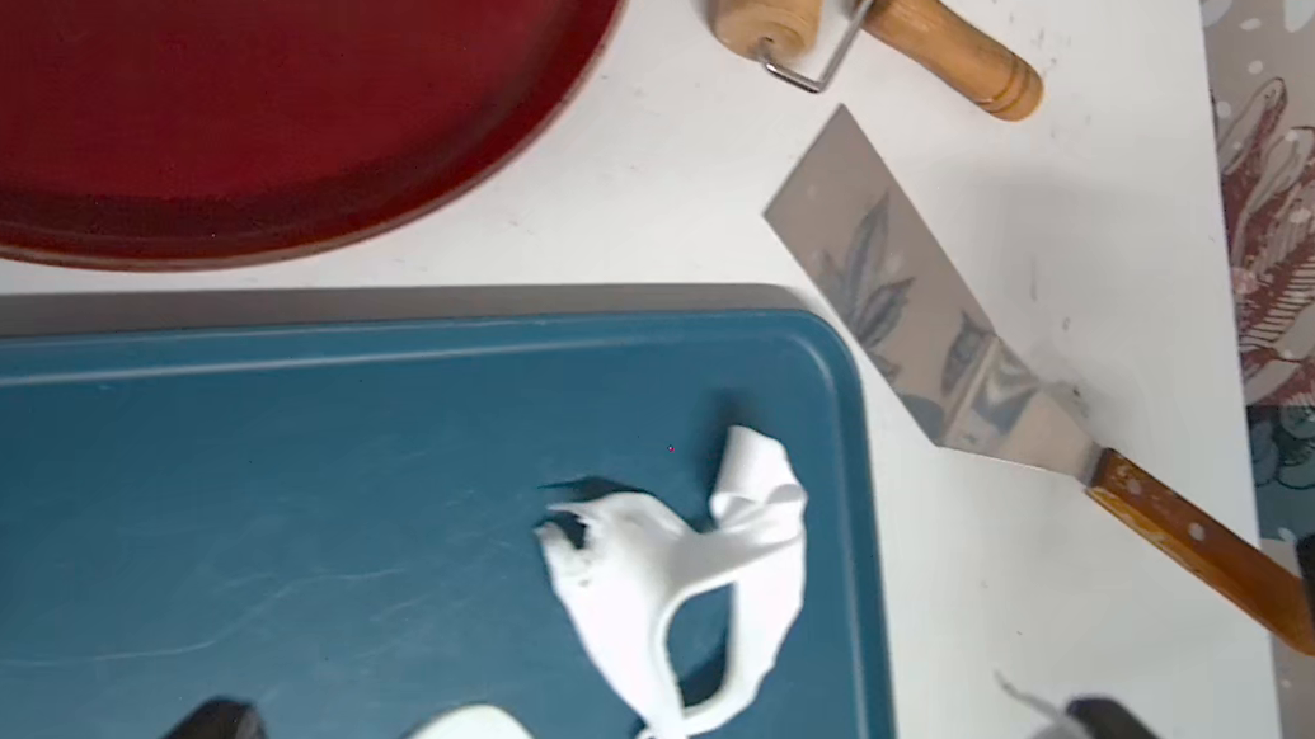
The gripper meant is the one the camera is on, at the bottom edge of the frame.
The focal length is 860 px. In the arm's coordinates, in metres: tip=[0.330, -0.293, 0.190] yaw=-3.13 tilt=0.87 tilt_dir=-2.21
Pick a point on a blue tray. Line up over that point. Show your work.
Blue tray: pixel (146, 522)
Going straight down, the gripper lands at: (302, 547)
Error right in the image ≈ -0.037 m
Error up in the image ≈ 0.008 m
Image right, in the arm's axes = (cos(yaw), sin(yaw)) = (cos(-3.13), sin(-3.13)) = (-1.000, -0.012)
Image up, in the arm's axes = (-sin(yaw), cos(yaw)) = (0.012, -1.000)
Move = error right * image right + error up * image up = -0.037 * (-1.000, -0.012) + 0.008 * (0.012, -1.000) = (0.037, -0.008) m
New position = tip + move = (0.330, -0.293) + (0.037, -0.008) = (0.367, -0.301) m
Length of the move = sqrt(0.037^2 + (-0.008)^2) = 0.038 m
Already lined up (within 0.02 m)? 0.038 >= 0.02, so no
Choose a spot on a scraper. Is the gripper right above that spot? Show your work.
Scraper: pixel (850, 225)
Going straight down, the gripper lands at: (302, 547)
Error right in the image ≈ 0.218 m
Error up in the image ≈ 0.108 m
Image right, in the arm's axes = (cos(yaw), sin(yaw)) = (cos(-3.13), sin(-3.13)) = (-1.000, -0.012)
Image up, in the arm's axes = (-sin(yaw), cos(yaw)) = (0.012, -1.000)
Move = error right * image right + error up * image up = 0.218 * (-1.000, -0.012) + 0.108 * (0.012, -1.000) = (-0.217, -0.111) m
New position = tip + move = (0.330, -0.293) + (-0.217, -0.111) = (0.113, -0.404) m
Length of the move = sqrt((-0.217)^2 + (-0.111)^2) = 0.244 m
Lined up (within 0.02 m)? 0.244 >= 0.02, so no
